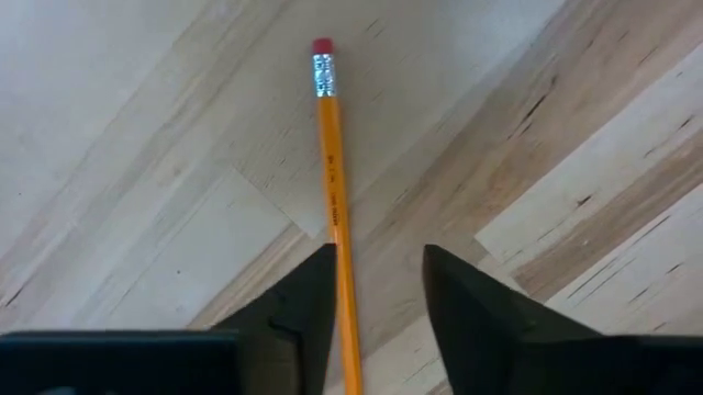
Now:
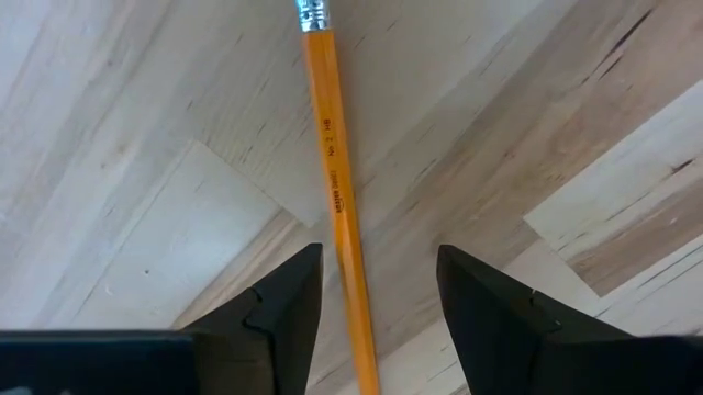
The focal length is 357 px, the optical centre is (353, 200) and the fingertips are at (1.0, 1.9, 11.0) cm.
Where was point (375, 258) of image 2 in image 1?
[362, 265]
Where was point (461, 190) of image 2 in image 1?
[427, 213]
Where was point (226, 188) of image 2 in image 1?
[251, 205]
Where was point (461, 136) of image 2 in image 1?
[425, 173]
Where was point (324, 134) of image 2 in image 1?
[328, 166]
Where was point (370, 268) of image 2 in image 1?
[358, 273]
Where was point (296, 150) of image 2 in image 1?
[306, 178]
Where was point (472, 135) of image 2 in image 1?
[433, 173]
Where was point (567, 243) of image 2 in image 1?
[509, 258]
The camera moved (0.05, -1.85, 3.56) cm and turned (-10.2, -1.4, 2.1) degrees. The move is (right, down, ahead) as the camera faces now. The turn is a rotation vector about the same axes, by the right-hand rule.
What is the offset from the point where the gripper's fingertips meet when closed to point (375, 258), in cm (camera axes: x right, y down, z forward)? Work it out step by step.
Same point in image 1: (362, 265)
Lens distortion: small
Without the rotation = (362, 265) rotated by (10.2, 1.4, -2.1) degrees = (372, 200)
Parallax in y = 200 - 258 = -58 px
Pixels from centre = 200 - 200 = 0 px
Depth = (focal length * move down - pixels from centre * move ahead) / parallax = (357 * (-1.85) - 0 * 3.56) / (-58) = (-660.45 - 0) / (-58) = -660.45 / (-58) = 11.4 cm
Right of the camera = (x - centre x) * depth / focal length = (375 - 353) * 11.4 / 357 = 0.7 cm
Down from the camera = (y - centre y) * depth / focal length = (258 - 200) * 11.4 / 357 = 1.9 cm
Offset = (right, down, depth) - fingertips = (0.7, 1.9, 11.4) - (1.0, 1.9, 11.0) = (-0.3, 0.0, 0.4) cm
If I closed now, would that point be between the fingertips? yes
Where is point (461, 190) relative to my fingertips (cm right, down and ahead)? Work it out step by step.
Same point in image 1: (427, 213)
Lens distortion: small
Without the rotation = (427, 213) rotated by (10.2, 1.4, -2.1) degrees = (436, 146)
Parallax in y = 146 - 190 = -44 px
Pixels from centre = 146 - 200 = -54 px
Depth = (focal length * move down - pixels from centre * move ahead) / parallax = (357 * (-1.85) - (-54) * 3.56) / (-44) = (-660.45 - (-192.24)) / (-44) = -468.21 / (-44) = 10.6 cm
Right of the camera = (x - centre x) * depth / focal length = (461 - 353) * 10.6 / 357 = 3.2 cm
Down from the camera = (y - centre y) * depth / focal length = (190 - 200) * 10.6 / 357 = -0.3 cm
Offset = (right, down, depth) - fingertips = (3.2, -0.3, 10.6) - (1.0, 1.9, 11.0) = (2.2, -2.2, -0.4) cm
If I closed now, would that point be between the fingertips? no
